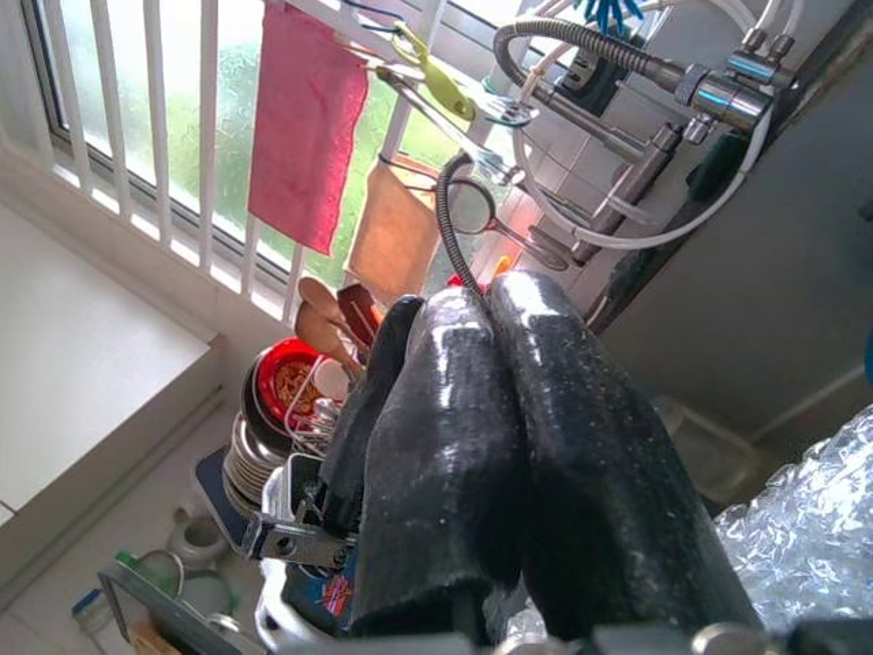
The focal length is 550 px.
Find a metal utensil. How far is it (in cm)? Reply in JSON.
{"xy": [505, 173], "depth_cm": 57.9}
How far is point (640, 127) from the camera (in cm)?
51.3
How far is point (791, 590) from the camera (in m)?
0.114
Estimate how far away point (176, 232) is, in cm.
110.5
